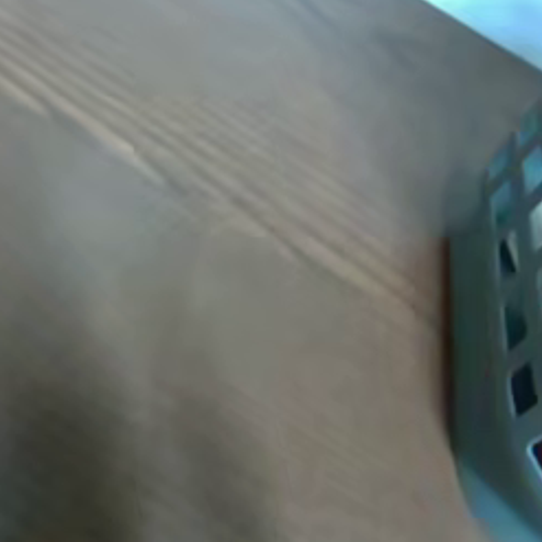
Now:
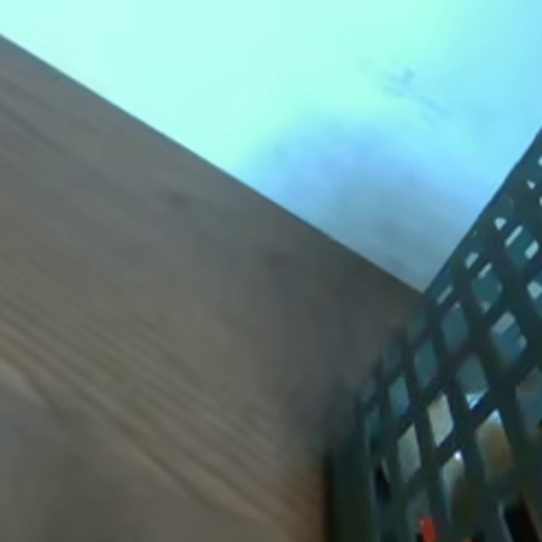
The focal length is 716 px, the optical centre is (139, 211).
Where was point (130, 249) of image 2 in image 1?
[241, 30]
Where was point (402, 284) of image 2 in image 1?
[537, 69]
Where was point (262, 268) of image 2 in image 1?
[382, 51]
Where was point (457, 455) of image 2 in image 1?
out of view
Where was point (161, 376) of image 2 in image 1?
[275, 155]
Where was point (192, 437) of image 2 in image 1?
[307, 214]
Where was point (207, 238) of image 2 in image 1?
[322, 19]
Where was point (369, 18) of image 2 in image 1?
out of view
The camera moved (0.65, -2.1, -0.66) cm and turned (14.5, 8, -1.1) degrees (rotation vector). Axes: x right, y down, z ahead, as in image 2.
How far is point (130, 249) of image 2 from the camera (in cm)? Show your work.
Match in image 1: (241, 30)
Lens distortion: small
With the camera's turn undone = (241, 30) rotated by (-14.5, -8, 1.1) degrees = (140, 217)
Shift in y = 217 - 249 = -32 px
Pixels from centre = 217 - 211 = 6 px
Depth = (focal length * move down - pixels from centre * move ahead) / shift = (716 * (-2.1) - 6 * (-0.66)) / (-32) = (-1503.6 - (-3.96)) / (-32) = -1499.64 / (-32) = 46.9 cm
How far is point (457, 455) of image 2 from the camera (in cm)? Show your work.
Match in image 1: out of view, so can't triangulate
Depth ~ 27.7 cm
